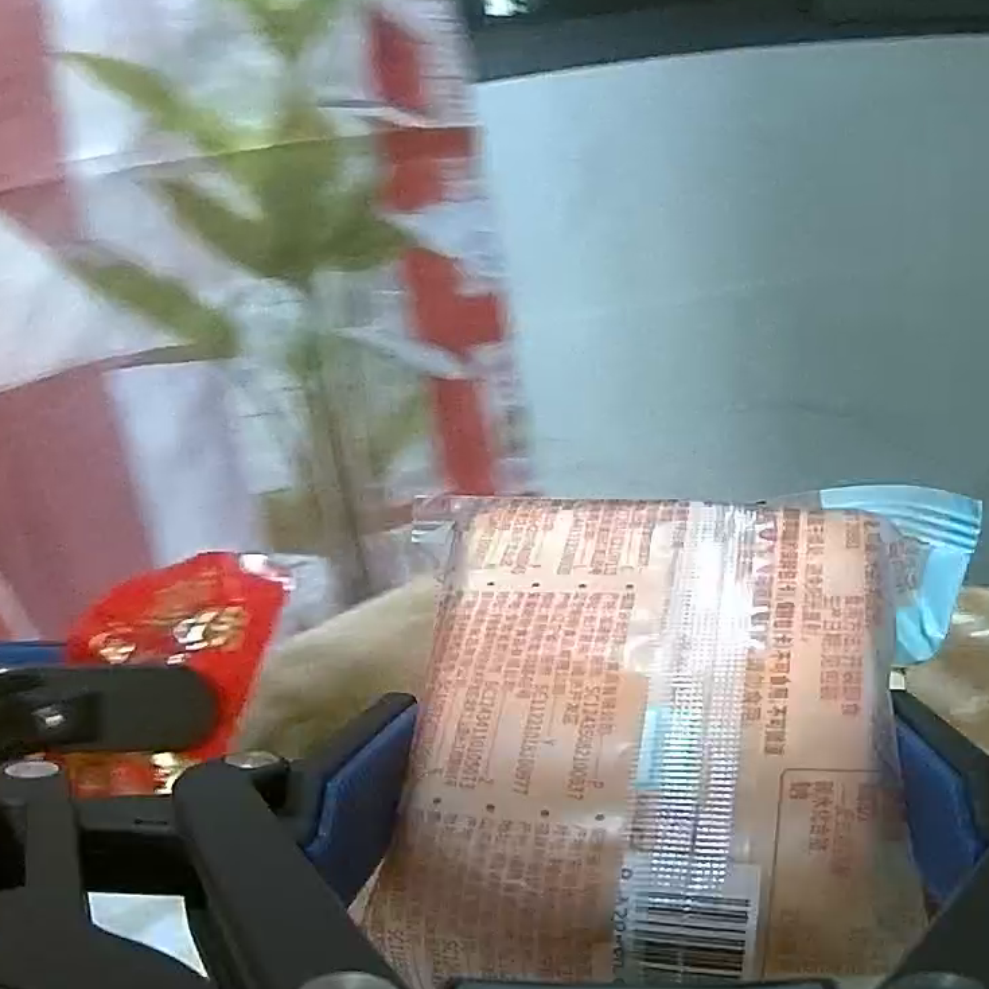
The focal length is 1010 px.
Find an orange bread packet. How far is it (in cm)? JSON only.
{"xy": [649, 719], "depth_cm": 11.4}
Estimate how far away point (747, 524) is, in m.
0.131
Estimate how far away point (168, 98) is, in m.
0.625
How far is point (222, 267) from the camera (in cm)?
68.0
